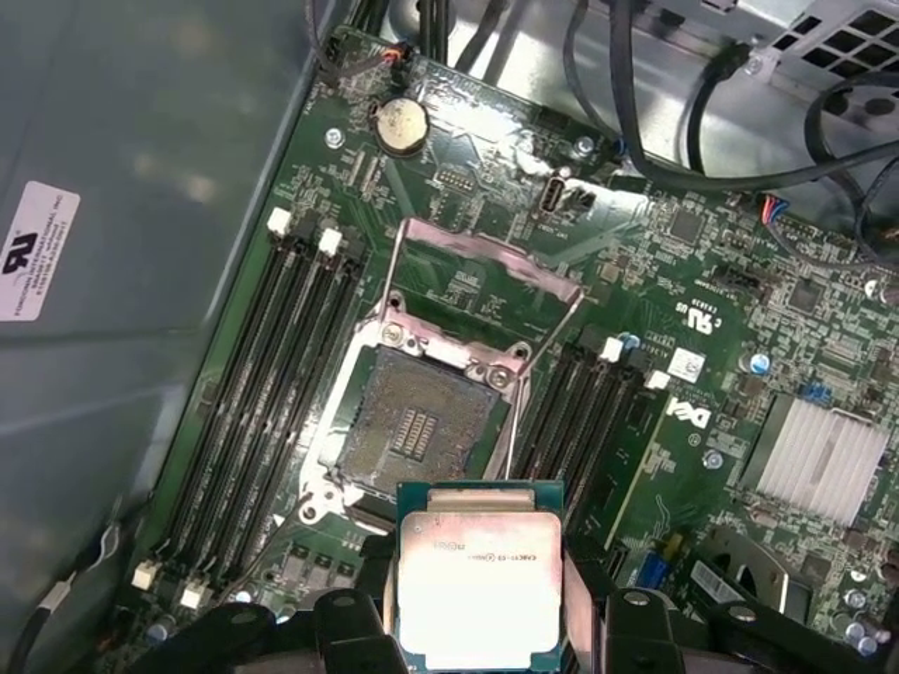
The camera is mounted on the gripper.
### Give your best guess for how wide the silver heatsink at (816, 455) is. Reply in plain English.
Edge to edge, the silver heatsink at (816, 455) spans 46 mm.

